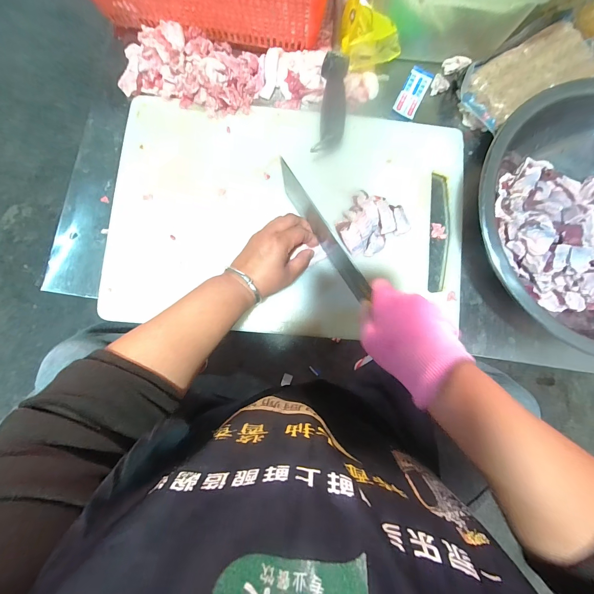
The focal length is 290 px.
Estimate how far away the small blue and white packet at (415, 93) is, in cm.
43.5
